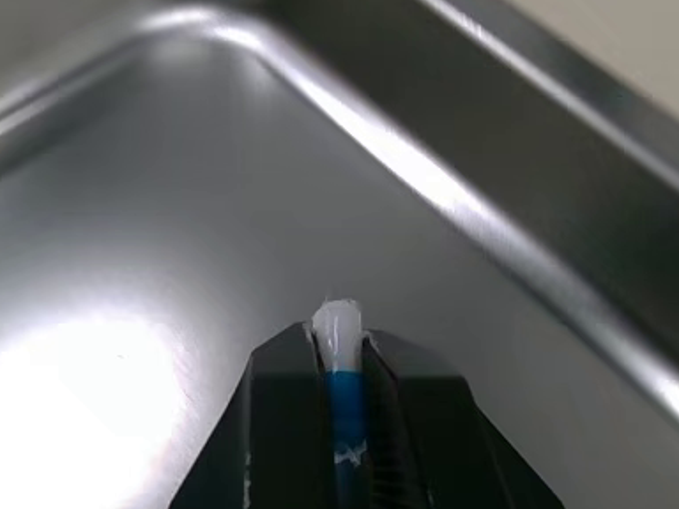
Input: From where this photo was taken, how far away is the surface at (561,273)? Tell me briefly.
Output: Measured from the camera, the surface at (561,273) is 13.0 cm away.
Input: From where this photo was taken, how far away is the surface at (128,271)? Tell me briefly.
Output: Measured from the camera, the surface at (128,271) is 12.6 cm away.
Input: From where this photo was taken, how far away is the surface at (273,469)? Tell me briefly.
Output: Measured from the camera, the surface at (273,469) is 6.4 cm away.
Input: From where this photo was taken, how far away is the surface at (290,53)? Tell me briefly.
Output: Measured from the camera, the surface at (290,53) is 15.5 cm away.
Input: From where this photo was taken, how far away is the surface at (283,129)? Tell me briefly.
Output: Measured from the camera, the surface at (283,129) is 14.9 cm away.
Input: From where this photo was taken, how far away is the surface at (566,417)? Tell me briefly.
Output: Measured from the camera, the surface at (566,417) is 12.1 cm away.
